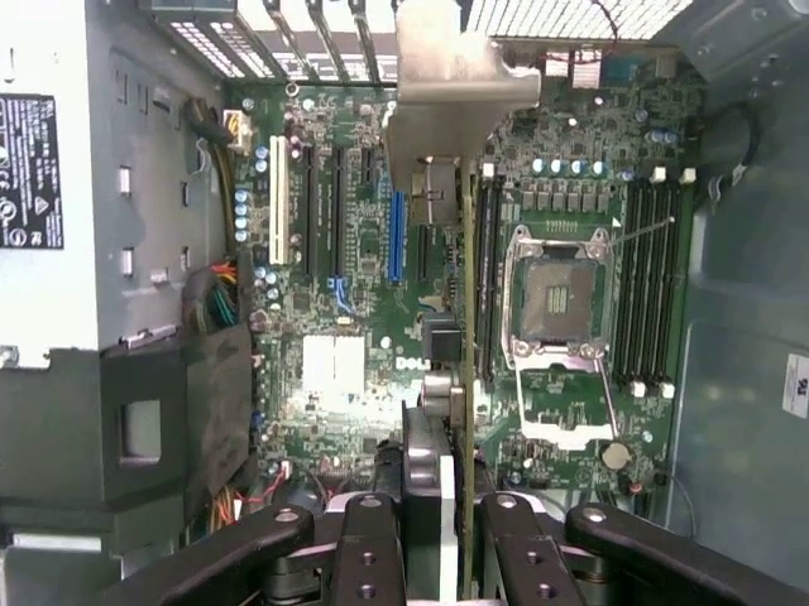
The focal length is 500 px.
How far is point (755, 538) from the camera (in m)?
0.27
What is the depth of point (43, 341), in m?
0.22
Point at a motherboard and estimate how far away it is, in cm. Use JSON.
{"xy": [343, 253], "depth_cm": 35.1}
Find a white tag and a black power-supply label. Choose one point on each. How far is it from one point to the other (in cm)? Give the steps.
White tag: pixel (796, 384), depth ≈ 24.7 cm
Black power-supply label: pixel (25, 164), depth ≈ 20.8 cm
Offset in the image plane ≈ 37.1 cm
Depth offset = 24.7 − 20.8 = 3.9 cm
Total distance = √(offset in the image plane² + depth offset²) = √(37.1² + 3.9²) = 37.3 cm
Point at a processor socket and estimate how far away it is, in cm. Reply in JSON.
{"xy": [558, 296], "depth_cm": 35.2}
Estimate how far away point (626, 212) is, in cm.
34.5
